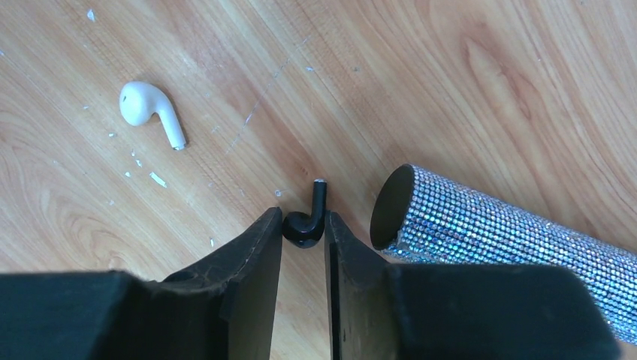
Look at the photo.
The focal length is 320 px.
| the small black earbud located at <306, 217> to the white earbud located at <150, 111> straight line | 3.1 inches |
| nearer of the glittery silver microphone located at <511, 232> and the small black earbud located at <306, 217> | the glittery silver microphone |
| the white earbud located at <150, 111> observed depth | 5.1 inches |
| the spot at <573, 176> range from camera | 6.1 inches |
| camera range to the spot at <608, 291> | 4.9 inches |
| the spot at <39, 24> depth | 5.0 inches |
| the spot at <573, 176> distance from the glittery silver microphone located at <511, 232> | 2.6 inches |
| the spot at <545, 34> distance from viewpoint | 5.4 inches |
